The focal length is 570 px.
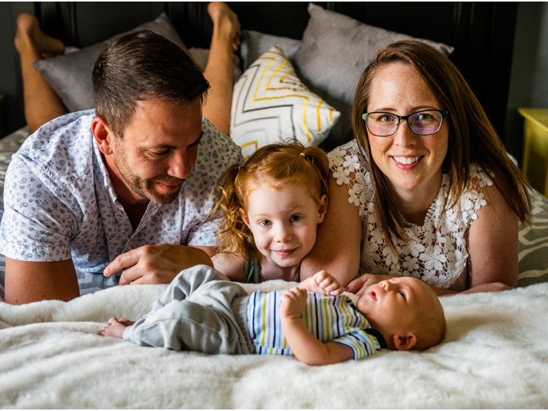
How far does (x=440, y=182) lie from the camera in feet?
5.32

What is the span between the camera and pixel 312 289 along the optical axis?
1311mm

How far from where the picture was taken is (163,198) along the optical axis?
158 centimetres

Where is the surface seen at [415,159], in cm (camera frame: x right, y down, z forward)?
(37, -12, 146)

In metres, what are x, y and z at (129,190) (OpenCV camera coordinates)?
(-0.43, -0.04, 1.67)

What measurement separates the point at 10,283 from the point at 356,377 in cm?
97

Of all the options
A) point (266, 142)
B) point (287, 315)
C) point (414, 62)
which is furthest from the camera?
point (266, 142)

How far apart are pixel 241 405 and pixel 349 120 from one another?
1802 mm

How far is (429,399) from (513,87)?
2.65 metres

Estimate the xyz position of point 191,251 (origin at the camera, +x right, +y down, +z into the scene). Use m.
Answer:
(-0.23, 0.13, 1.60)

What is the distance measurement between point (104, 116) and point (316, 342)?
86cm

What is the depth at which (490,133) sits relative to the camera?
1.56m

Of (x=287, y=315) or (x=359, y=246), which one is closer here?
(x=287, y=315)

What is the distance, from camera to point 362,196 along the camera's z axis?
1.60 meters

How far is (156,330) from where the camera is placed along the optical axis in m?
1.13

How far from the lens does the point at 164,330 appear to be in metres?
1.12

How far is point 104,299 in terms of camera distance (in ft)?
4.44

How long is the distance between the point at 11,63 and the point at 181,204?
2.03m

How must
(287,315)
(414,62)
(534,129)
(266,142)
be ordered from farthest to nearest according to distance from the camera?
(534,129) > (266,142) > (414,62) > (287,315)

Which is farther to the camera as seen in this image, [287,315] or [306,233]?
[306,233]

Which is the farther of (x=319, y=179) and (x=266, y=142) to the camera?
(x=266, y=142)

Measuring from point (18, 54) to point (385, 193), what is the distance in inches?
87.6

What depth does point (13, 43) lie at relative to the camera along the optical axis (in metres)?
3.09
